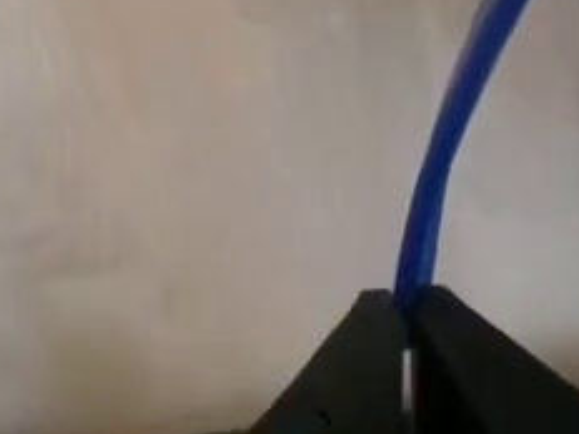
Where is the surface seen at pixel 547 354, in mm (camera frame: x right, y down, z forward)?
(79, 42, 248)

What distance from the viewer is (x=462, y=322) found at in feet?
0.31

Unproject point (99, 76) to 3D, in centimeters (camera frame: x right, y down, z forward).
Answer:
(-5.3, -4.0, 22.8)

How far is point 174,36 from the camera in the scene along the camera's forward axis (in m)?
0.22

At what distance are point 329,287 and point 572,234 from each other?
0.239ft

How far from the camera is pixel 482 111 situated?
218 millimetres

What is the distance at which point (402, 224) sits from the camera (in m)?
0.23

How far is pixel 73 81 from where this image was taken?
0.752 ft

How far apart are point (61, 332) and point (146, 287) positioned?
0.115ft

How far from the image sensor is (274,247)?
0.24 metres

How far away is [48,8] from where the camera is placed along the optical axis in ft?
0.72

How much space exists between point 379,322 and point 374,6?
5.32 inches

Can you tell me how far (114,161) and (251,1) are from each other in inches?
2.49

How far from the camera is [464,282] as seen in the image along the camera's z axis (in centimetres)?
24.1

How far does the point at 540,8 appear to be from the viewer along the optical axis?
20.5 cm

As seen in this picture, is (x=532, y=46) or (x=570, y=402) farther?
(x=532, y=46)

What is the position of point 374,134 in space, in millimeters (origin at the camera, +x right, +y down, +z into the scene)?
(24, -23, 225)

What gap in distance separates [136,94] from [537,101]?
0.11 m

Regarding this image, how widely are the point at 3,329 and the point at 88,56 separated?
100mm
